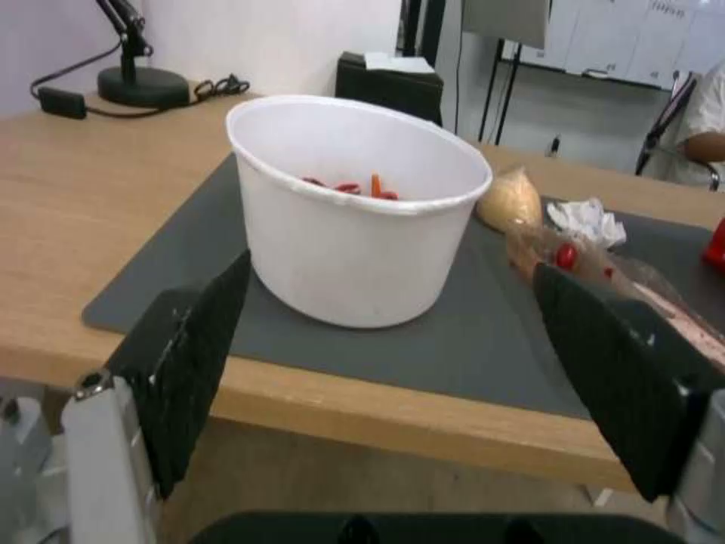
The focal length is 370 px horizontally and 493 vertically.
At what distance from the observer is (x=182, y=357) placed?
3.32 inches

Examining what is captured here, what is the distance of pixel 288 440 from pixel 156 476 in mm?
1129

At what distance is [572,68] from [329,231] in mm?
3099

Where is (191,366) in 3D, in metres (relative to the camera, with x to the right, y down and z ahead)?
(-0.041, 0.017, 0.088)

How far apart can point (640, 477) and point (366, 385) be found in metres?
0.180

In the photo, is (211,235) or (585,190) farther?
(585,190)

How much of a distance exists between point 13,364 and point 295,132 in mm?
272

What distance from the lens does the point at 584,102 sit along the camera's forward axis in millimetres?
2867

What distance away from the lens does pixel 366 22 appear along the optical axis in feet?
2.511

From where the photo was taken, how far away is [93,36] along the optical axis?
776mm

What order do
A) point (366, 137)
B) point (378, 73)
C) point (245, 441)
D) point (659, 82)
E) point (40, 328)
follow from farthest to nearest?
1. point (659, 82)
2. point (245, 441)
3. point (378, 73)
4. point (366, 137)
5. point (40, 328)

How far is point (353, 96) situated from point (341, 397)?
520mm

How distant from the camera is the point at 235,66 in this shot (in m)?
0.814

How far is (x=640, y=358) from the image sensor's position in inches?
3.18

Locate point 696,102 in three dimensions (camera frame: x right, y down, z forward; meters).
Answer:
(1.637, -0.612, 1.779)

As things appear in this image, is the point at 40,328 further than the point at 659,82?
No

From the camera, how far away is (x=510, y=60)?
2562 millimetres

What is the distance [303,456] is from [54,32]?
0.966 meters

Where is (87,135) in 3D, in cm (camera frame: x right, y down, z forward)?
(-36.6, -13.4, 48.4)

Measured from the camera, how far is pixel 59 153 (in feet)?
1.430

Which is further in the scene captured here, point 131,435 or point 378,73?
point 378,73

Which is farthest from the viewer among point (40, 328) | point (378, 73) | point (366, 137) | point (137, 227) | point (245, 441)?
point (245, 441)

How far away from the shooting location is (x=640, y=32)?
2.610 metres
